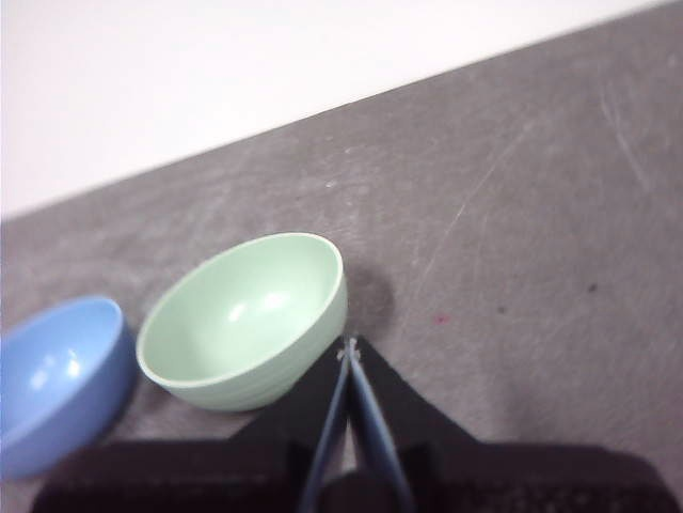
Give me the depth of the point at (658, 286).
26.8 centimetres

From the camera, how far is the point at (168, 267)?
49.8 centimetres

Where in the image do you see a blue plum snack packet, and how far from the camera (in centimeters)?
I don't see a blue plum snack packet.

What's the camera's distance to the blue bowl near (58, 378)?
38.2 centimetres

